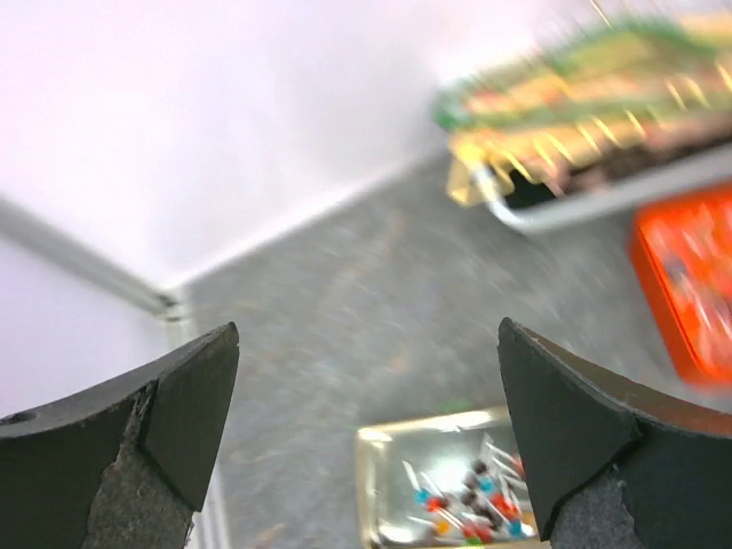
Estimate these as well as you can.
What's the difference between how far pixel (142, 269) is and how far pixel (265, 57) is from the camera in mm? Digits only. 191
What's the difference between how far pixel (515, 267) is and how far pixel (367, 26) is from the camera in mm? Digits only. 92
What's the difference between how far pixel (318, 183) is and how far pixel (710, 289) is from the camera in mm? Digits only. 157
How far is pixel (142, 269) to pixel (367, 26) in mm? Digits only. 466
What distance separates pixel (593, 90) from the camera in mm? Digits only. 520
